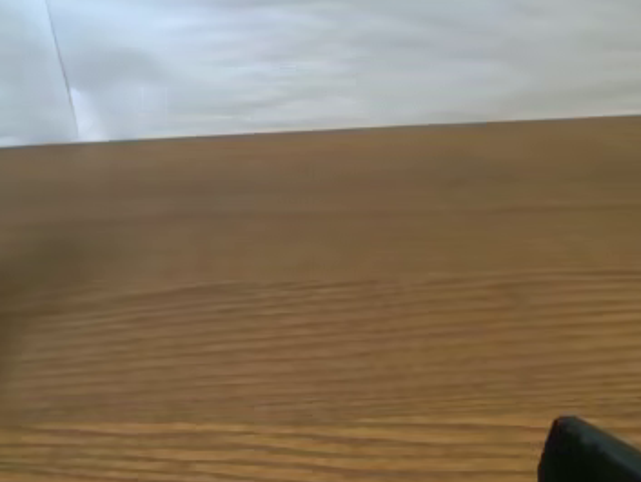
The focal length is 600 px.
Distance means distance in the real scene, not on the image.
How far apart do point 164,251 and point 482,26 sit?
0.37 metres

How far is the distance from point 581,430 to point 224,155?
0.53m

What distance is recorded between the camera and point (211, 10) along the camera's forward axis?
0.57 m

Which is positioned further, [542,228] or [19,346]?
[542,228]

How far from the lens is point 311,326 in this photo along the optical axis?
37.8 cm

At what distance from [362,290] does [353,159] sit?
202 mm

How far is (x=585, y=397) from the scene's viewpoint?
1.086ft

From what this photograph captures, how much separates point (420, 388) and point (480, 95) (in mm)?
389

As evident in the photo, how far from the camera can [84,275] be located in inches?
16.68

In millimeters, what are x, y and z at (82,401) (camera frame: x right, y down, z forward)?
(-136, 91, 323)

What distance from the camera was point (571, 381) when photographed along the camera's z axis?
1.118 feet

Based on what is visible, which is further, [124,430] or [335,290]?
[335,290]

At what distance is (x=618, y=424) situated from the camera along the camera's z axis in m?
0.32

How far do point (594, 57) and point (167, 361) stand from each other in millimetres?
510

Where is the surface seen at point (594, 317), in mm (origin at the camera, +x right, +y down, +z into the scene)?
(167, 48, 385)

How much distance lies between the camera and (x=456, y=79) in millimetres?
620

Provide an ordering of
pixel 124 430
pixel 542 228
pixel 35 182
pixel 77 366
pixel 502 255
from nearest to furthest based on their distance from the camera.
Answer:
1. pixel 124 430
2. pixel 77 366
3. pixel 502 255
4. pixel 542 228
5. pixel 35 182

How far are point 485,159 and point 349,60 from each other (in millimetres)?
163

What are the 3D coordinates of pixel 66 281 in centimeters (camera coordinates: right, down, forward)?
(-18.8, 2.9, 41.9)

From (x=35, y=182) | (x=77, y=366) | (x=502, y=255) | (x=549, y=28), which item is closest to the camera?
(x=77, y=366)

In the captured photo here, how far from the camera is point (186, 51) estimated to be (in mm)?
586

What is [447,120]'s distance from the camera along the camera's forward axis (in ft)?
2.11

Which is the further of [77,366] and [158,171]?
[158,171]
